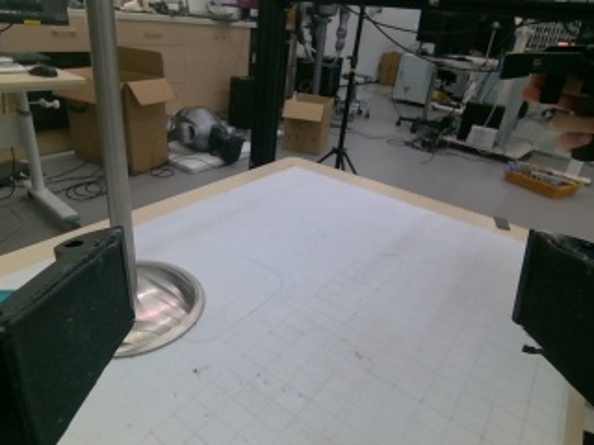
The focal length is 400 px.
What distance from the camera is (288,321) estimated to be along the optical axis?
401mm

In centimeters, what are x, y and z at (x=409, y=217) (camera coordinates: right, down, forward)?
(18.1, -0.8, 65.9)

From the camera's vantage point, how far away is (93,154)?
8.030ft

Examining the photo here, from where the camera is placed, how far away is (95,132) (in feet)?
7.706

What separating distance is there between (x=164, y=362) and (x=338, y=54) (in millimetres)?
4217

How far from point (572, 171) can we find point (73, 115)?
11.821 ft

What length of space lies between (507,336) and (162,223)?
440mm

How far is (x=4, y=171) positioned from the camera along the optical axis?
207.7 centimetres

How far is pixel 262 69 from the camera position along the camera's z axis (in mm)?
1594

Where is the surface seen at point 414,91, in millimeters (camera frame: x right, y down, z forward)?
(1492, -1662, 5159)

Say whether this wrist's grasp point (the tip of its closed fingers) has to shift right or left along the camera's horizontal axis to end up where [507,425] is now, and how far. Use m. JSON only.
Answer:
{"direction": "right", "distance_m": 0.161}

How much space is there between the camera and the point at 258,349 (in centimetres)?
36.3

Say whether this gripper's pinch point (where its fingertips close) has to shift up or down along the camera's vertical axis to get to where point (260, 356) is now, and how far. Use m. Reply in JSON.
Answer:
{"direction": "down", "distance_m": 0.112}

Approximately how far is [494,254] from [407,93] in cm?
508.6

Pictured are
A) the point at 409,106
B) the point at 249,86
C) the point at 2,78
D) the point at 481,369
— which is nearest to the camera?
the point at 481,369

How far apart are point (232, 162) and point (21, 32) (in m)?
1.385

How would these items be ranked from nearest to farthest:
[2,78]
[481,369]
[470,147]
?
[481,369] < [2,78] < [470,147]

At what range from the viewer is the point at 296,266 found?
0.494 meters

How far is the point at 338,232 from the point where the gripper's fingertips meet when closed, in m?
0.472

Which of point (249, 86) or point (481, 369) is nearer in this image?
point (481, 369)

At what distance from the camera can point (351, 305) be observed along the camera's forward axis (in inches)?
17.18

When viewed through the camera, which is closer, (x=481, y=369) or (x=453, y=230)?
(x=481, y=369)

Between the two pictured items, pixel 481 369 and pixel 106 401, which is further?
pixel 481 369

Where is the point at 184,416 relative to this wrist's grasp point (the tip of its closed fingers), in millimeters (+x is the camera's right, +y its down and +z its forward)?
(-89, 136, 181)

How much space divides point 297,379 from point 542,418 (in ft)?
0.663

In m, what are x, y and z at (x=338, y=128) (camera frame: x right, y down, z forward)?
(0.387, -0.876, 3.783)

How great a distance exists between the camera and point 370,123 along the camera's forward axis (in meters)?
4.229
